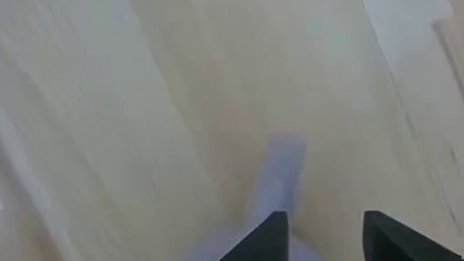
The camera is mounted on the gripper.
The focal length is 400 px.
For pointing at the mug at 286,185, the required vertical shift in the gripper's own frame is down.
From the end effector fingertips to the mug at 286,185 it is 98 millimetres.
